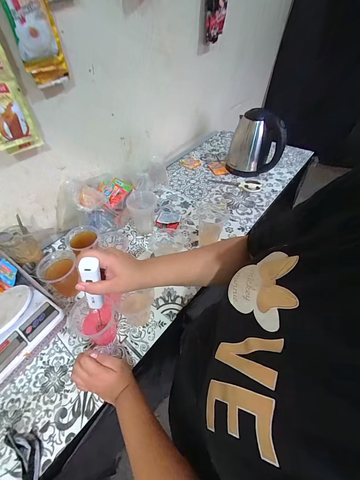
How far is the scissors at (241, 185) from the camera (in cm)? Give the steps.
Opposite edges: (210, 182), (261, 183)
Actual size parallel to the image plane ≈ 20.3 cm
Size in pixels = √((261 - 210)² + (183 - 182)²) = 51 px
Focal length ≈ 210 px
Distance = focal length × actual size / size in pixels = 210 × 20.3 / 51 = 83.6 cm
